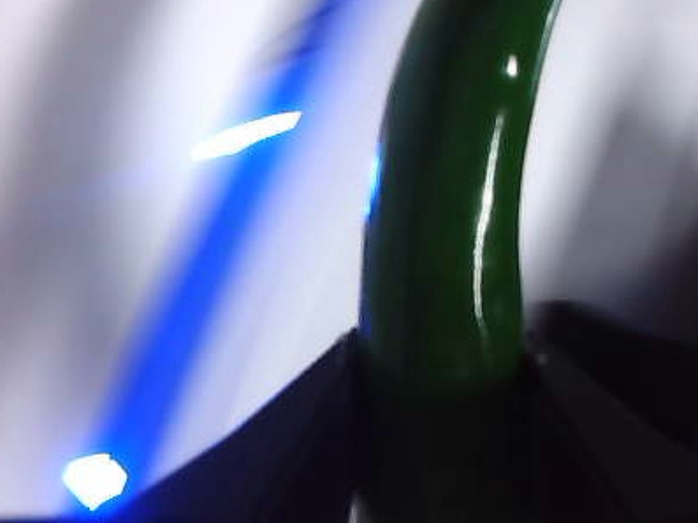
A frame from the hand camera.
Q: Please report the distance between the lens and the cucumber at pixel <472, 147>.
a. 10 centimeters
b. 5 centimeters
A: a.
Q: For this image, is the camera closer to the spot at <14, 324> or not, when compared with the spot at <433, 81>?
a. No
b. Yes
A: a.
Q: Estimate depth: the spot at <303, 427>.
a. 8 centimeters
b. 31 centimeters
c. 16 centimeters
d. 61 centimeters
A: a.
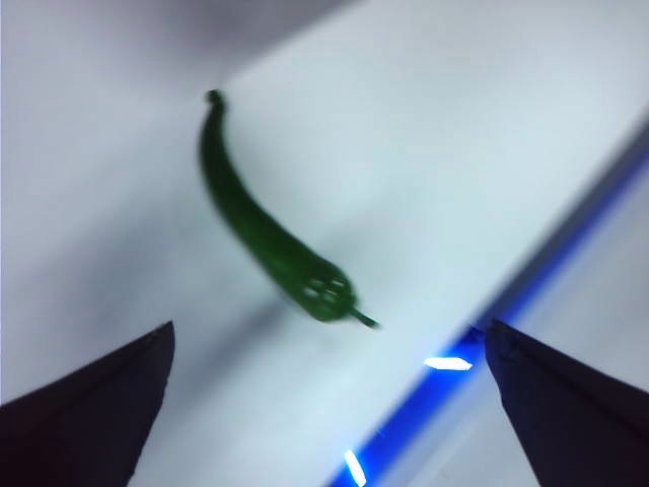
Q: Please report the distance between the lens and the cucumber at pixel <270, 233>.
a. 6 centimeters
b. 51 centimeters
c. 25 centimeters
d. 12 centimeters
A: c.
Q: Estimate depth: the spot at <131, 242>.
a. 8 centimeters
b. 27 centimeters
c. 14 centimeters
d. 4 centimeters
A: b.
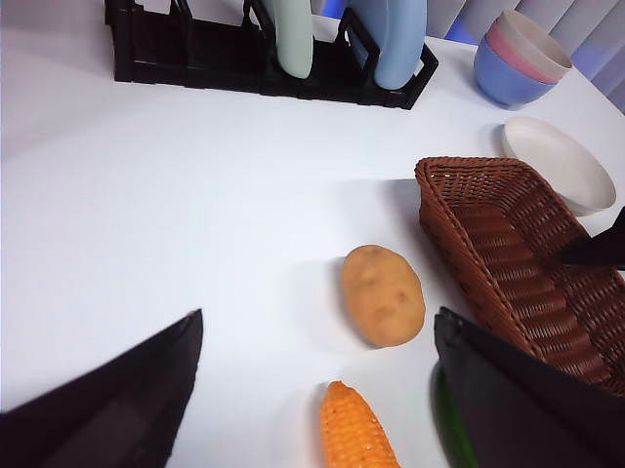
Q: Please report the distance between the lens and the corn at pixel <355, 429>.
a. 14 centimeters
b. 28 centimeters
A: b.
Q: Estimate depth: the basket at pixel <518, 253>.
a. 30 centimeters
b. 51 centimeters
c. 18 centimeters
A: b.
